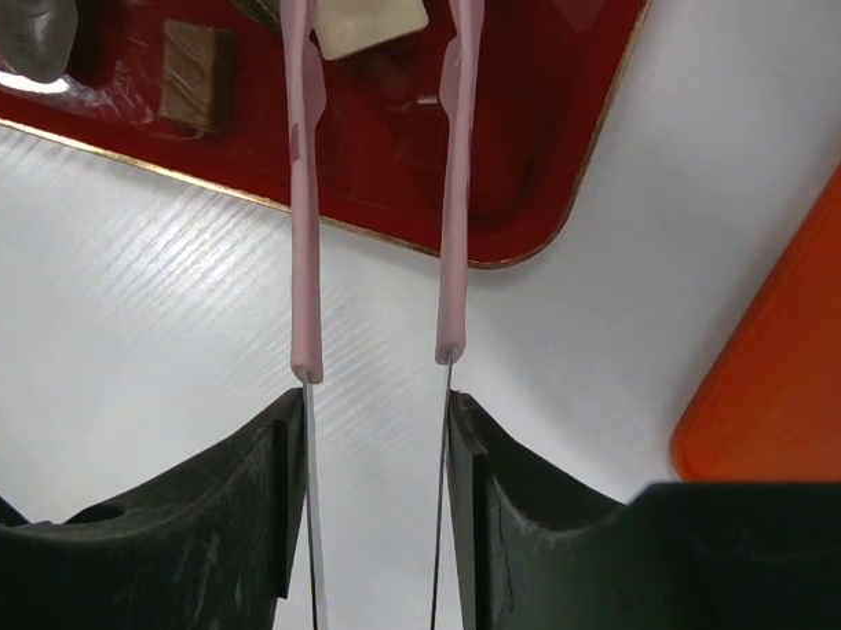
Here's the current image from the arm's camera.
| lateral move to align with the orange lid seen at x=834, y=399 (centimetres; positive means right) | 18.7 |
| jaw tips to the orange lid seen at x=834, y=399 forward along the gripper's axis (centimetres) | 5.6 |
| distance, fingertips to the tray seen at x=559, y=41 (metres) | 0.146 |
